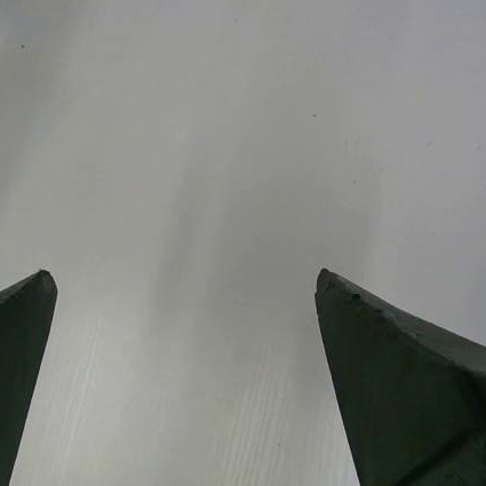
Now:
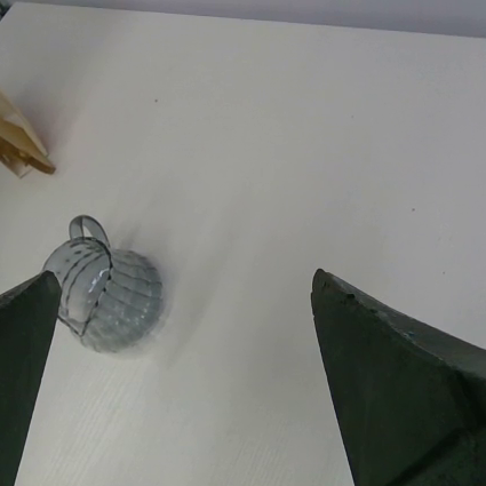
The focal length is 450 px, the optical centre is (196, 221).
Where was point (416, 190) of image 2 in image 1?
[315, 95]
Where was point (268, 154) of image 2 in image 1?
[150, 86]
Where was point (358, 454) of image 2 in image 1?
on the gripper
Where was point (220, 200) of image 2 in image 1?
[105, 149]
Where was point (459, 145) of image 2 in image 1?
[355, 34]
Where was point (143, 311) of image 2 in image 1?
hidden
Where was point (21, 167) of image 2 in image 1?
out of view
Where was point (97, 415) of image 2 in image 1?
hidden
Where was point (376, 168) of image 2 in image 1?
[269, 78]
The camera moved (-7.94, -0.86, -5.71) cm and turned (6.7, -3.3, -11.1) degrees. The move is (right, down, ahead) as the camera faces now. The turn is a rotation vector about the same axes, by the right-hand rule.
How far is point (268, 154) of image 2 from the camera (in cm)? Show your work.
Same point in image 1: (150, 86)
Lens distortion: small
Corrected for the turn = (150, 86) rotated by (-6.7, 3.3, 11.1) degrees = (198, 138)
Shift in x = 198 - 268 = -70 px
Pixels from centre = 198 - 196 = 2 px
Depth = (focal length * move right - pixels from centre * move ahead) / shift = (450 * (-7.94) - 2 * (-5.71)) / (-70) = (-3573 - (-11.42)) / (-70) = -3561.58 / (-70) = 50.9 cm
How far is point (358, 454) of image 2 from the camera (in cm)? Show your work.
Same point in image 1: it moves with the camera, so can't triangulate
Depth ≈ 10.8 cm
